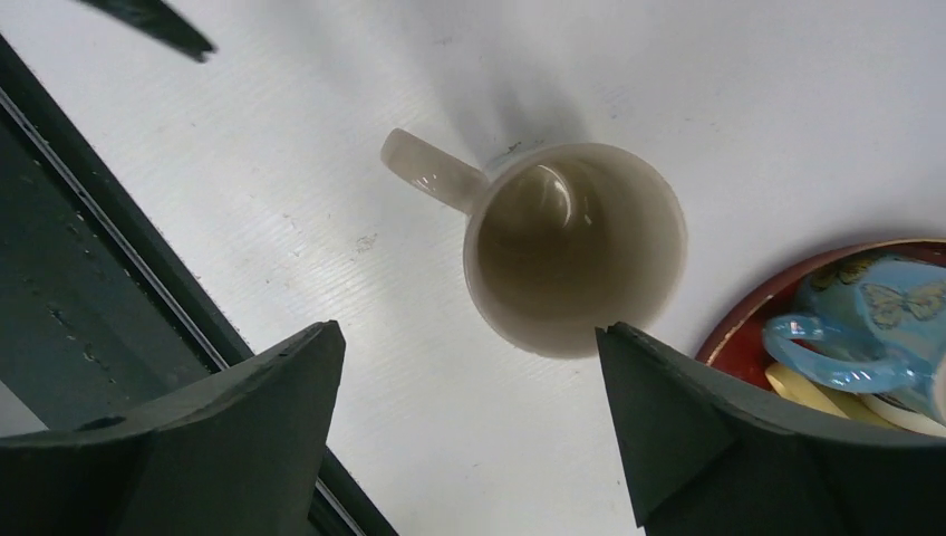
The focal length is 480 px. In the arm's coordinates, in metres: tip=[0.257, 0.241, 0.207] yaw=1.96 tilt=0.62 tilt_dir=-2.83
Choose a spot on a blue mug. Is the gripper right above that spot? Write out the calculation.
Blue mug: at (868, 318)
Going straight down, the gripper lands at: (452, 225)
Error right in the picture: about 0.255 m
Error up in the picture: about -0.050 m
Picture right, in the arm's axes = (cos(yaw), sin(yaw)) = (cos(1.96), sin(1.96)) = (-0.379, 0.925)
Picture up, in the arm's axes = (-sin(yaw), cos(yaw)) = (-0.925, -0.379)
Move = error right * picture right + error up * picture up = 0.255 * (-0.379, 0.925) + (-0.050) * (-0.925, -0.379) = (-0.050, 0.255) m
Goal = tip + move = (0.257, 0.241) + (-0.050, 0.255) = (0.207, 0.496) m
Distance to move = sqrt((-0.050)^2 + 0.255^2) = 0.260 m
Lined up (within 0.02 m)? 0.260 >= 0.02, so no
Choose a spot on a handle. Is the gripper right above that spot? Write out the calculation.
Handle: at (451, 181)
Going straight down, the gripper lands at: (452, 225)
Error right in the picture: about -0.002 m
Error up in the picture: about 0.040 m
Picture right, in the arm's axes = (cos(yaw), sin(yaw)) = (cos(1.96), sin(1.96)) = (-0.379, 0.925)
Picture up, in the arm's axes = (-sin(yaw), cos(yaw)) = (-0.925, -0.379)
Move = error right * picture right + error up * picture up = -0.002 * (-0.379, 0.925) + 0.040 * (-0.925, -0.379) = (-0.036, -0.017) m
Goal = tip + move = (0.257, 0.241) + (-0.036, -0.017) = (0.221, 0.224) m
Distance to move = sqrt((-0.036)^2 + (-0.017)^2) = 0.040 m
Lined up (within 0.02 m)? 0.040 >= 0.02, so no
